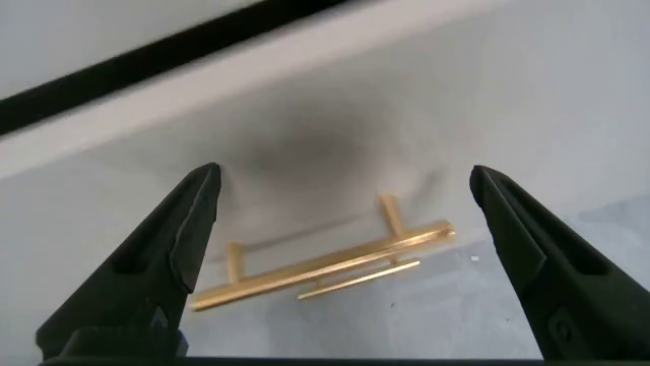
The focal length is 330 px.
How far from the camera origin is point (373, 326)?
0.577 m

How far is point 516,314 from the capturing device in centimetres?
53.3

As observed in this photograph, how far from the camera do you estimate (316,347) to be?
0.589m

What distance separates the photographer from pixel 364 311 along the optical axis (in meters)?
0.590

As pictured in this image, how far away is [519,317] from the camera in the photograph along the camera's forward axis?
53.1 centimetres

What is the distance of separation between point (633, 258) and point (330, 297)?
0.495 meters

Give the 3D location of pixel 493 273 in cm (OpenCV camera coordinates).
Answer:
(28.8, 15.6, 55.8)

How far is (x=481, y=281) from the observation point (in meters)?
0.560

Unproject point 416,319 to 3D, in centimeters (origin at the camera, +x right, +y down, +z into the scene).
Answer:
(16.0, 23.5, 56.4)

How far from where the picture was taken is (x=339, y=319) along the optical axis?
59.6cm

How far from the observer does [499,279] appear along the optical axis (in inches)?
21.82

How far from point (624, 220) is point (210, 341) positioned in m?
0.765

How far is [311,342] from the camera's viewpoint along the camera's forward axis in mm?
594

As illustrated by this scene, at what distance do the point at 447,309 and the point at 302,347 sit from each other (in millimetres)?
264

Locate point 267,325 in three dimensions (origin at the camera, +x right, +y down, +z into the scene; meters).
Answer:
(-0.106, 0.271, 0.624)
